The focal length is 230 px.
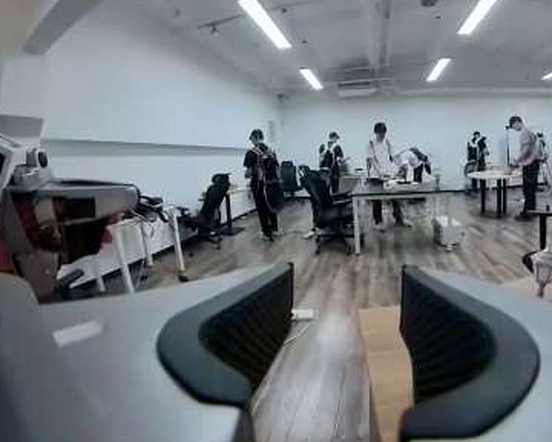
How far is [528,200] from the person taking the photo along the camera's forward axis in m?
2.42

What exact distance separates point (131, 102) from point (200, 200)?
192.8 centimetres

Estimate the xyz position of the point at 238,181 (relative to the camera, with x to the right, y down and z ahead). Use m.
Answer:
(-0.824, -0.820, 5.099)

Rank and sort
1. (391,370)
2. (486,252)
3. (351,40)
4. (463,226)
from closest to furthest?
1. (391,370)
2. (486,252)
3. (463,226)
4. (351,40)

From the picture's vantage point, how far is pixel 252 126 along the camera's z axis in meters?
5.24

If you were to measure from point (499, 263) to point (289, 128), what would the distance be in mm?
5625

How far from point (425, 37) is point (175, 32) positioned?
4721 millimetres

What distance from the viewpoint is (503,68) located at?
312.4 centimetres

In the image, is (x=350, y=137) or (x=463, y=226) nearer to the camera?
(x=463, y=226)

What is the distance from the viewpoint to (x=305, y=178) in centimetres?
303.3

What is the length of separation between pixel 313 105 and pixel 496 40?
4.80 m

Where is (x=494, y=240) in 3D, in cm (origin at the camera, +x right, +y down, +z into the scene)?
(273.4, 43.4, 221.2)

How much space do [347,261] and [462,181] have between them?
4512 millimetres

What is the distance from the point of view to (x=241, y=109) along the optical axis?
476.4 centimetres

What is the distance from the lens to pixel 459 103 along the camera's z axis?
407.5cm

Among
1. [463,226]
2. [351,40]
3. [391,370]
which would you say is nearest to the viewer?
[391,370]

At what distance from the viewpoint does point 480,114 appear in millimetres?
3922

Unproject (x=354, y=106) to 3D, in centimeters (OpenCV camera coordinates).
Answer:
(192.6, -287.1, 513.1)

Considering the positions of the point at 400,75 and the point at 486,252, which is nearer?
the point at 486,252

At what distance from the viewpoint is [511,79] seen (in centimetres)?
312.8

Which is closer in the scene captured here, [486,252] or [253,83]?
[486,252]

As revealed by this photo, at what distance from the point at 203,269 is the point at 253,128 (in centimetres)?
360.6

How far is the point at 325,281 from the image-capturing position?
236.7 cm
